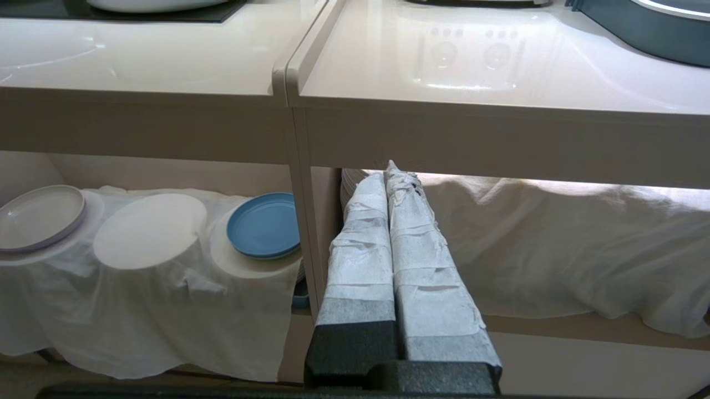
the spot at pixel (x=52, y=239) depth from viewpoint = 772mm.
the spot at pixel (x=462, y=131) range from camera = 400mm.
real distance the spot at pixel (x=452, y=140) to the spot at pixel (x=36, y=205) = 981mm.
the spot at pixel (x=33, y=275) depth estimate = 740mm.
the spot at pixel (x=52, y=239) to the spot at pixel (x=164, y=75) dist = 595mm.
